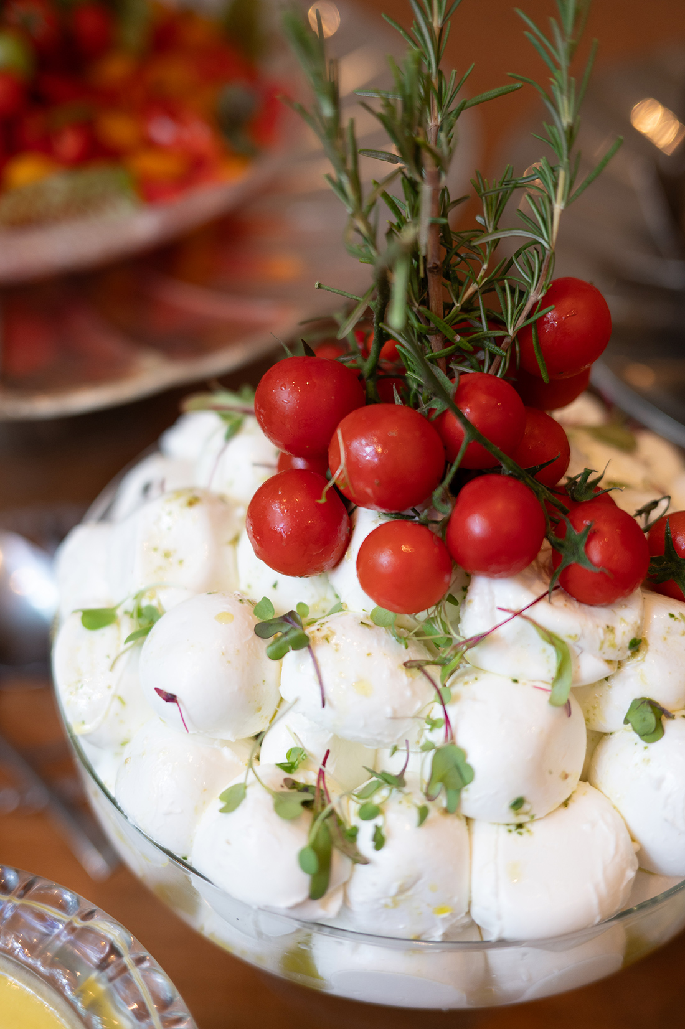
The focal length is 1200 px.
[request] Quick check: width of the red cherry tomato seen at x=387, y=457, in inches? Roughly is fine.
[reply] I'd estimate 1 inch.
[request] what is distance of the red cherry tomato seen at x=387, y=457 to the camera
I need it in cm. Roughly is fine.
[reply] 27 centimetres or so.
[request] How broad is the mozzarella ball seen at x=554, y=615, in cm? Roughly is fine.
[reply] About 4 centimetres across.
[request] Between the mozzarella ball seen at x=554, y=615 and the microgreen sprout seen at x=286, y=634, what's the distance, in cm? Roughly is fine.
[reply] About 7 centimetres.
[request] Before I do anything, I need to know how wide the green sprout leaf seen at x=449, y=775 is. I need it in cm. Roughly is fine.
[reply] Around 1 centimetre across.
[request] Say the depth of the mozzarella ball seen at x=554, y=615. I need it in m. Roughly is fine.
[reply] I'd say 0.29 metres.
